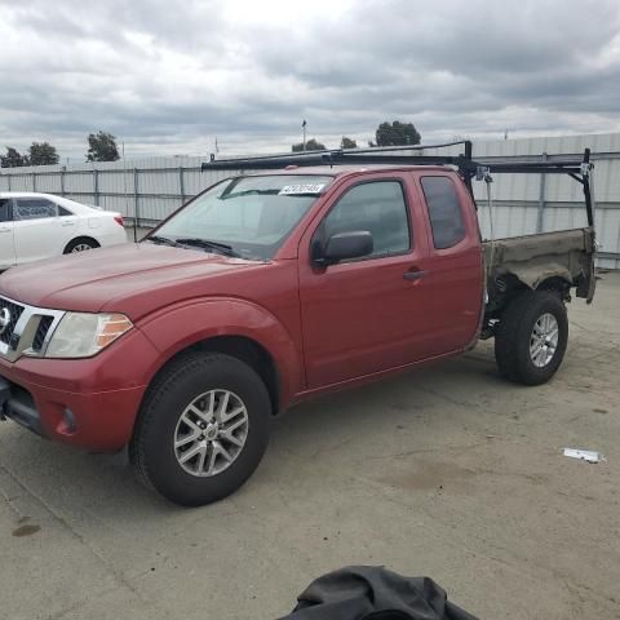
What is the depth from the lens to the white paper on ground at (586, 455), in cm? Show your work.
Edge pixels: (562, 453), (604, 458)
Real size across the line of sight ~ 26.8 cm
Size in pixels = sqrt((604 - 562)**2 + (458 - 453)**2) = 42 px
Focal length ~ 670 px
Depth = focal length * real size / size in pixels = 670 * 26.8 / 42 = 427.5 cm
